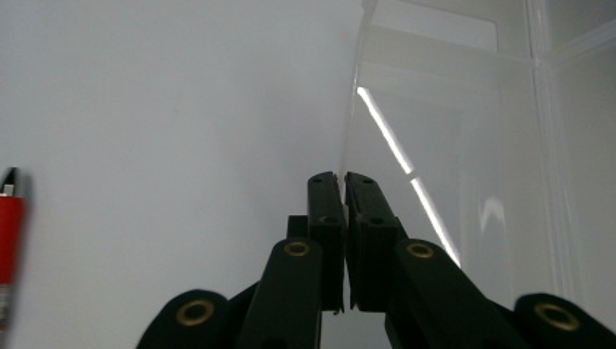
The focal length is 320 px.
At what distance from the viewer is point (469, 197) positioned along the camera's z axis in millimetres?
201

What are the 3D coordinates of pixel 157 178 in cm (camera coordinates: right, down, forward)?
(-8.1, 0.2, 17.0)

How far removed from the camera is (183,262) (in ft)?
0.51

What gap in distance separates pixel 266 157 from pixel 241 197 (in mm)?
28

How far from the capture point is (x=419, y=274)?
0.06 m

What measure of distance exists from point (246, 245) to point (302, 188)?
1.75 inches

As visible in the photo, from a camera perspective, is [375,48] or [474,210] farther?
[375,48]

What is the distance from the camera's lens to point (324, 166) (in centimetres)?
18.9

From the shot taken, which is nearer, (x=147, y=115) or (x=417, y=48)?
(x=147, y=115)

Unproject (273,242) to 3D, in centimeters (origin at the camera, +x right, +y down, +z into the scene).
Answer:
(-1.8, 3.6, 16.6)

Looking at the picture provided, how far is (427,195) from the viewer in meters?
0.20

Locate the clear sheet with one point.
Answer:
[436, 131]

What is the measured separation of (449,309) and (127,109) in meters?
0.19

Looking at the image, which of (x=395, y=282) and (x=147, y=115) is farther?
(x=147, y=115)

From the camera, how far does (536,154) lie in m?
0.22

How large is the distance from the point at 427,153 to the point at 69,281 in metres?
0.21

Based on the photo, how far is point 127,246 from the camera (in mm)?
154

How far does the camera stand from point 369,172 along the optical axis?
0.20 metres
